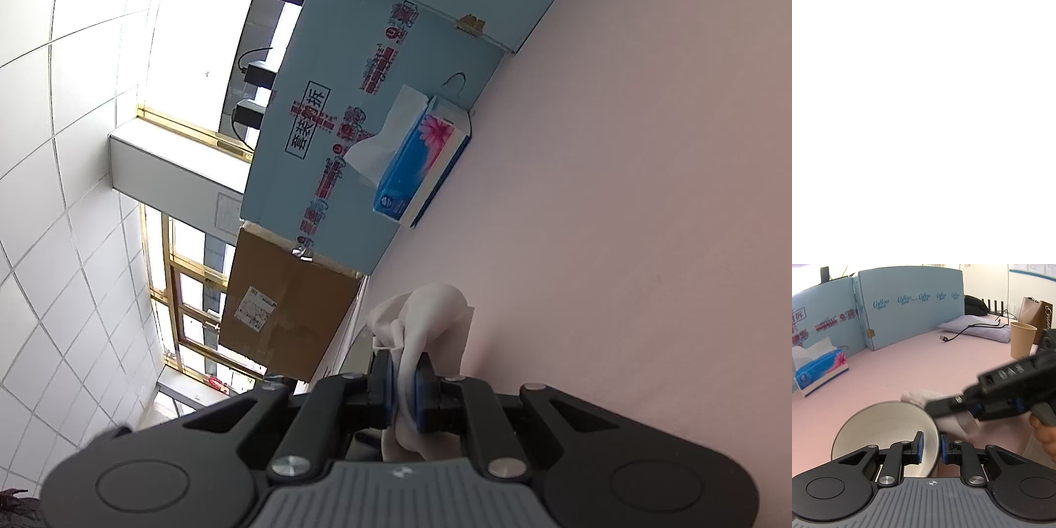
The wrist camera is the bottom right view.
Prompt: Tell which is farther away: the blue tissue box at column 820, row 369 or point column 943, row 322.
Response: Point column 943, row 322, by depth.

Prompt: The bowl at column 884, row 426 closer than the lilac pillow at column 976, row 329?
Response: Yes

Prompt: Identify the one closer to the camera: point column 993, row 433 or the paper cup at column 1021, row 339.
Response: Going with point column 993, row 433.

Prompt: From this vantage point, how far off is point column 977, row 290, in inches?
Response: Approximately 65.1 in.

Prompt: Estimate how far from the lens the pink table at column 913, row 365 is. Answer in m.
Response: It's roughly 0.357 m from the lens.

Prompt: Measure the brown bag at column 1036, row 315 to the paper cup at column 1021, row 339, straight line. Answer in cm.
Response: Straight line: 23.3 cm.

